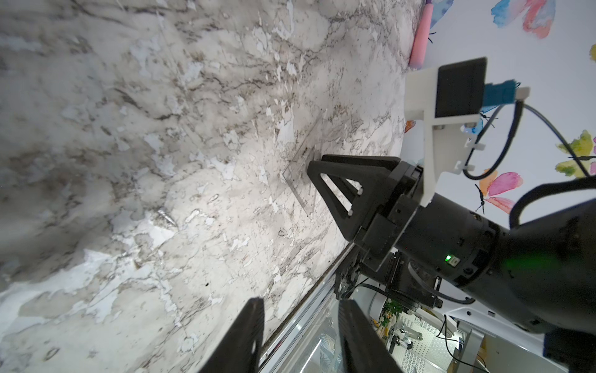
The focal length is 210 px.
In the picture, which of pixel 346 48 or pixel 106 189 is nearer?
pixel 106 189

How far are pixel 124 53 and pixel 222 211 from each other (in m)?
0.09

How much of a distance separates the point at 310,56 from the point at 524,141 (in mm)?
556

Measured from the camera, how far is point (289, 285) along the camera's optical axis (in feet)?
0.83

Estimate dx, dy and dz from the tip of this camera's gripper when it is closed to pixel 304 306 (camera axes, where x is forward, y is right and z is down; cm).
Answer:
(20.2, 0.6, 10.5)

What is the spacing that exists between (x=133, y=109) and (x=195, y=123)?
1.15 inches

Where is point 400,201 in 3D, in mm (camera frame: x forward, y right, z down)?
(146, 70, 7)

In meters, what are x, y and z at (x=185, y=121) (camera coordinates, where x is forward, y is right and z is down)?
(0.116, -0.064, -0.036)

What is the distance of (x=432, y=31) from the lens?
49.9 centimetres

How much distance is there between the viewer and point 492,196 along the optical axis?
1.708 ft

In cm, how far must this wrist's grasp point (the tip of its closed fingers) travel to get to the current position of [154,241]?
8.9

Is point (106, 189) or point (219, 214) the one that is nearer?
point (106, 189)

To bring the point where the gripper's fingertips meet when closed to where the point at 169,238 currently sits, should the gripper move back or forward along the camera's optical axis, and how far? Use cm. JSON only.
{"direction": "forward", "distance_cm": 2.9}

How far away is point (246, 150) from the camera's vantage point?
0.507ft

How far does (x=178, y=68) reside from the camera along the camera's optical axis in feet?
0.35

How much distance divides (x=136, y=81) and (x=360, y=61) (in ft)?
0.83

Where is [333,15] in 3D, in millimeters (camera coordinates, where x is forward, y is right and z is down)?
(199, 31, -156)

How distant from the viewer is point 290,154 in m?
0.20

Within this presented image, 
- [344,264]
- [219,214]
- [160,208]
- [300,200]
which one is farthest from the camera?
[344,264]

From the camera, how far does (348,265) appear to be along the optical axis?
38.3 centimetres

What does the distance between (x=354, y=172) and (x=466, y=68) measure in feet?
0.31

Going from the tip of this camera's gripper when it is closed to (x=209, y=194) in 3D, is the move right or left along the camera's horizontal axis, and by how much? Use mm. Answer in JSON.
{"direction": "left", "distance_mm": 60}

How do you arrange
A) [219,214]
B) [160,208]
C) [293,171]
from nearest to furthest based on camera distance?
[160,208] → [219,214] → [293,171]

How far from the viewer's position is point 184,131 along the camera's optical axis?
11.6cm

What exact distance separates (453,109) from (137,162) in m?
0.17

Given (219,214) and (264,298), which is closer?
(219,214)

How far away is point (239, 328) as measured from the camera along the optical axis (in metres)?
0.07
